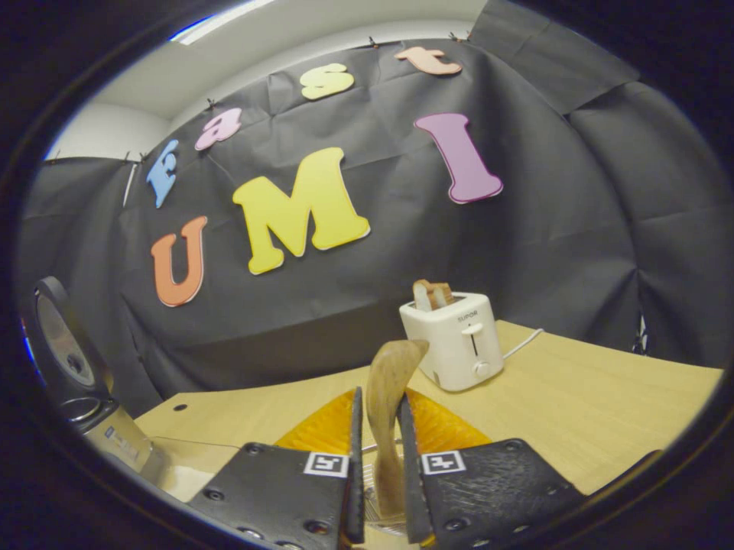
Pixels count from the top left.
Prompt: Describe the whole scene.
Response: A fisheye view looks past two black and orange gripper fingers holding a wooden item over a light wooden table. A white toaster with bread in it stands on the table, and an appliance with its lid raised is at the left. Behind them, a black cloth carries colourful letters spelling "Fast UMI".

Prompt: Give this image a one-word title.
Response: Gripping

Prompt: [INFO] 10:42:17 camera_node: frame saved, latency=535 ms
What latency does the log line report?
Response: The log line reports a latency of 535 ms.

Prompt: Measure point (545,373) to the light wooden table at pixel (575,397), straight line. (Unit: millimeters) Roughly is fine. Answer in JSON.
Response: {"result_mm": 99}

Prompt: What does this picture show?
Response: A gripper holds a wooden object above a light wooden table, with a white toaster behind it and colourful letters on a black backdrop.

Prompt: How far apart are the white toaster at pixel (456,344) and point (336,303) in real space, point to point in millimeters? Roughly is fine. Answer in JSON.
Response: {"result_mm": 340}

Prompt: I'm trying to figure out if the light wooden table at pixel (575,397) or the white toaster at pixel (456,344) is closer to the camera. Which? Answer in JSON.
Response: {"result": "light wooden table"}

